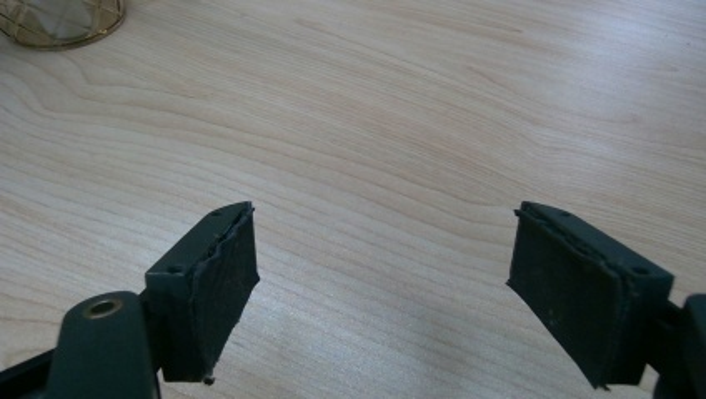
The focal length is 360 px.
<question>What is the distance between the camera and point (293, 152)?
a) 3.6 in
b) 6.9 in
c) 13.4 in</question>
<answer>b</answer>
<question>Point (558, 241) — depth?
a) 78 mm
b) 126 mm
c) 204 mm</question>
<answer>a</answer>
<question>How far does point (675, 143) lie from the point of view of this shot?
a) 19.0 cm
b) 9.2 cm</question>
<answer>a</answer>
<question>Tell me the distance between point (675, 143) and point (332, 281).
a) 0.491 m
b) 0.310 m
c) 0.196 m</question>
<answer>c</answer>
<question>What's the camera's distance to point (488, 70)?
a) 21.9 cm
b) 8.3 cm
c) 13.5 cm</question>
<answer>a</answer>
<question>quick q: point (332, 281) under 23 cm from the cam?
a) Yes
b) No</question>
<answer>a</answer>
